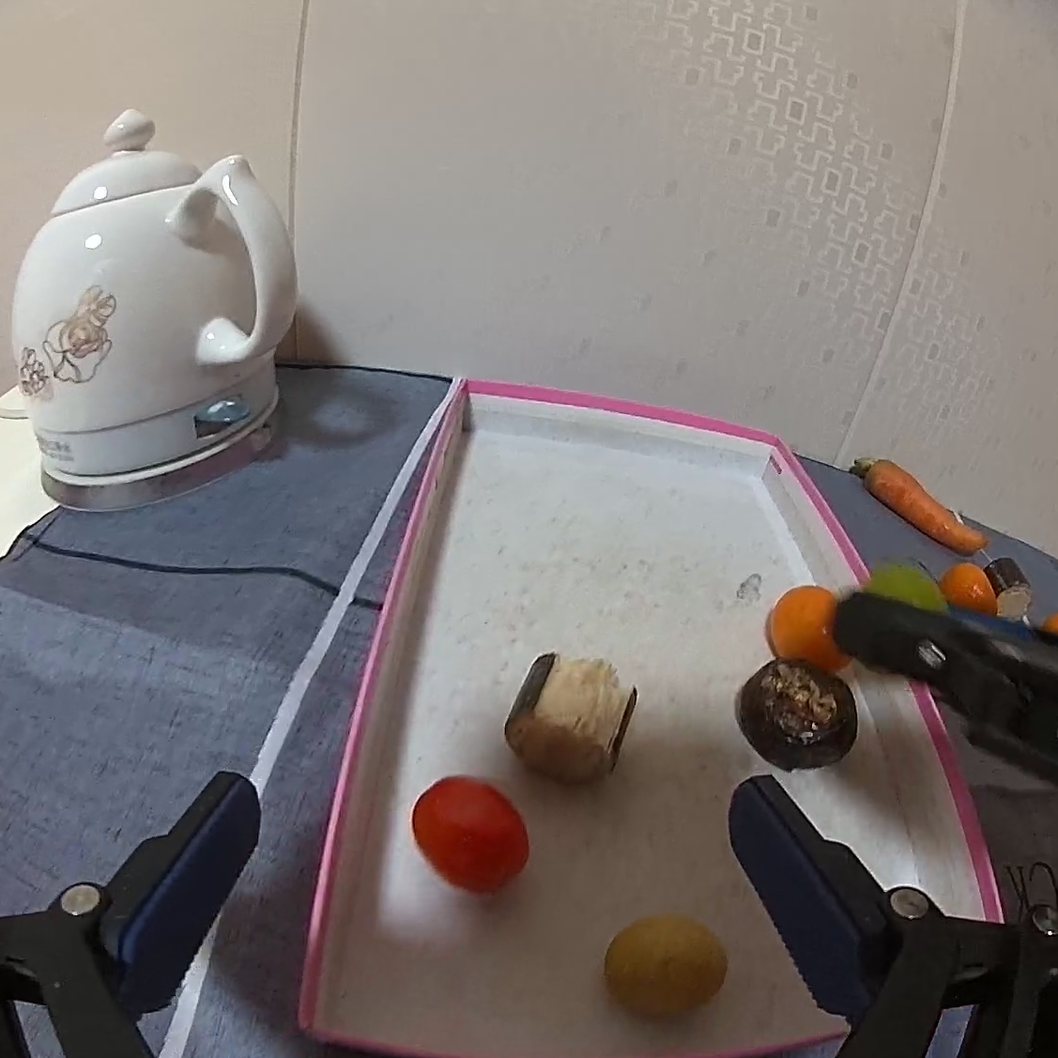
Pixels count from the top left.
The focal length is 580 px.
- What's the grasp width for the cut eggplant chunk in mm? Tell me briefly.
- The cut eggplant chunk is roughly 31 millimetres across.
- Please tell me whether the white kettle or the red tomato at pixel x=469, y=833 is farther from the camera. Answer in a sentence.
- From the camera's viewpoint, the farther of the white kettle and the red tomato at pixel x=469, y=833 is the white kettle.
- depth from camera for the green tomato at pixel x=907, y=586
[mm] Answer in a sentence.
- The green tomato at pixel x=907, y=586 lies at roughly 134 millimetres from the camera.
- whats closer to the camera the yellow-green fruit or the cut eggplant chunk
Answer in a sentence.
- When the yellow-green fruit and the cut eggplant chunk are compared by distance to the camera, the closer is the yellow-green fruit.
